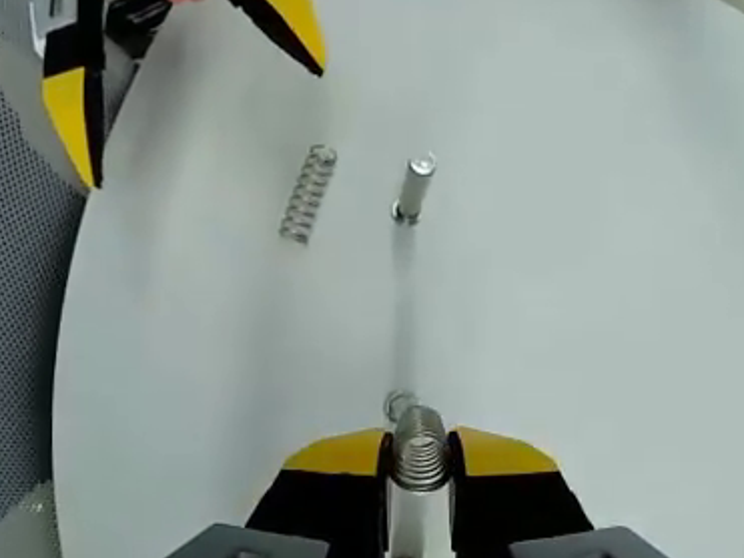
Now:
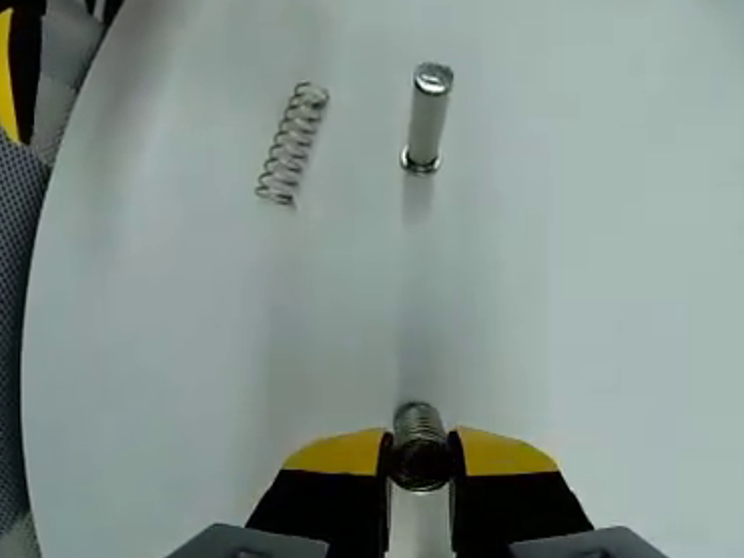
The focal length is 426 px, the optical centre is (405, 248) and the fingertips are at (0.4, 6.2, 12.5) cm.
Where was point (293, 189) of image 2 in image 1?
[308, 230]
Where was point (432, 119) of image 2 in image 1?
[418, 189]
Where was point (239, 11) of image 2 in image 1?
[258, 67]
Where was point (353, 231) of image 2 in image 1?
[355, 267]
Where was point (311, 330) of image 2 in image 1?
[319, 344]
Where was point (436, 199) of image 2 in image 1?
[421, 244]
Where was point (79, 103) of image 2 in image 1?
[112, 139]
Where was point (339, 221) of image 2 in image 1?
[344, 259]
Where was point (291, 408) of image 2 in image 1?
[294, 415]
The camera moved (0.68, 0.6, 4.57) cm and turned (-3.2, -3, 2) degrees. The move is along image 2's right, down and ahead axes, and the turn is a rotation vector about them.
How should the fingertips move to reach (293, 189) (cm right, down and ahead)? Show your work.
Match in image 1: (308, 230)
Lens distortion: small
With the camera's turn undone = (308, 230) rotated by (3.2, 3, -2) degrees = (330, 209)
Shift in x = 330 - 293 = 37 px
Pixels from centre = 330 - 405 = -75 px
Depth = (focal length * move right - pixels from centre * move ahead) / shift = (426 * 0.68 - (-75) * 4.57) / 37 = (289.68 - (-342.75)) / 37 = 632.43 / 37 = 17.1 cm
Right of the camera = (x - centre x) * depth / focal length = (293 - 405) * 17.1 / 426 = -4.5 cm
Down from the camera = (y - centre y) * depth / focal length = (189 - 248) * 17.1 / 426 = -2.4 cm
From the fingertips = (right, down, depth) - fingertips = (-4.5, -2.4, 17.1) - (0.4, 6.2, 12.5) = (-4.9, -8.6, 4.6) cm
If I closed now, would that point be between the fingertips? no
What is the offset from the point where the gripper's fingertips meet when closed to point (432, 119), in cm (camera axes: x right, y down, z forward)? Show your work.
Match in image 1: (418, 189)
Lens distortion: too large to triangulate
Depth ~ 13.7 cm
Right of the camera ~ 0.9 cm
Down from the camera ~ -4.3 cm
From the fingertips = (right, down, depth) - fingertips = (0.9, -4.3, 13.7) - (0.4, 6.2, 12.5) = (0.5, -10.5, 1.2) cm
If I closed now, would that point be between the fingertips? no
